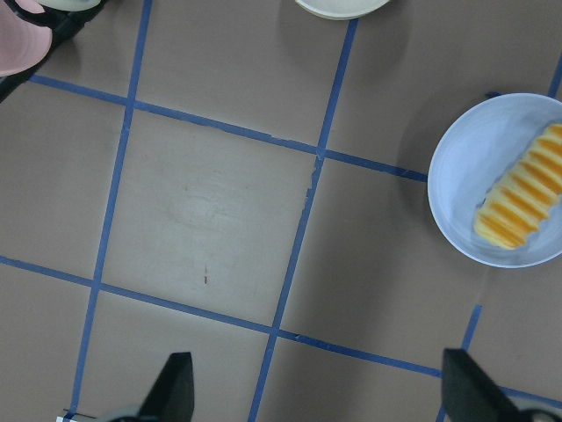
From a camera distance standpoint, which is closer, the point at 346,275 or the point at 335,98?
the point at 335,98

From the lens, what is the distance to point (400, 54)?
47.5cm

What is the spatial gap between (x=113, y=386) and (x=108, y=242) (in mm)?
201

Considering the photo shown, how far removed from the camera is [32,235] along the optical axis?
52.8 cm

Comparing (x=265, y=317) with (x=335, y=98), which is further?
(x=265, y=317)

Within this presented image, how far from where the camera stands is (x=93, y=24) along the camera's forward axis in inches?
19.11

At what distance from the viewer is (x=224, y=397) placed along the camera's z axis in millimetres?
550

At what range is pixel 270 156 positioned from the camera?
1.640 ft

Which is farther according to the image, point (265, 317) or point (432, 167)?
point (265, 317)

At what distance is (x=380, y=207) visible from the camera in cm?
50.3

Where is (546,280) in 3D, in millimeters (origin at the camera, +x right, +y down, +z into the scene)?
(330, 84, 509)

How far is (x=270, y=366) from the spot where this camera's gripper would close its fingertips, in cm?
40.8

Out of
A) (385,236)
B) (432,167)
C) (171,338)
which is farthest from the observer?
(171,338)

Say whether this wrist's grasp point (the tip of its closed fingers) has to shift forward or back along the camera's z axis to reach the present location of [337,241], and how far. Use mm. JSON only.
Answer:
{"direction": "forward", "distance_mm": 351}

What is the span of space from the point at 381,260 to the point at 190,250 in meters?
0.243

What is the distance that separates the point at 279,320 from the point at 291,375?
0.257 feet

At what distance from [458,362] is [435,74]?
422 millimetres

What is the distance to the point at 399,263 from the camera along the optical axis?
1.680 ft

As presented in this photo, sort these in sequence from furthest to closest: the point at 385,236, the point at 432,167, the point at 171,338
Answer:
the point at 171,338 → the point at 385,236 → the point at 432,167

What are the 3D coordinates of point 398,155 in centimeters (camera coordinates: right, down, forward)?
(13.9, -6.9, 49.3)

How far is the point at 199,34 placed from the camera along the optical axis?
0.483m

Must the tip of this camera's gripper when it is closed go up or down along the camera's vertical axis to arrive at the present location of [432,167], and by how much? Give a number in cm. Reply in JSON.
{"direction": "up", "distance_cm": 10.9}

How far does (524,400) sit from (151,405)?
58.1 centimetres

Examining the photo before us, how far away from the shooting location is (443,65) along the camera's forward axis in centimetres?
47.5

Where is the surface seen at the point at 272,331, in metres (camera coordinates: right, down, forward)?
(-0.014, 0.156, 0.533)

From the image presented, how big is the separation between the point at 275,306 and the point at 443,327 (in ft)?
0.711

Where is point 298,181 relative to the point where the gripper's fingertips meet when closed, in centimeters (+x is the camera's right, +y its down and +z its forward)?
(0.6, -9.6, 34.2)
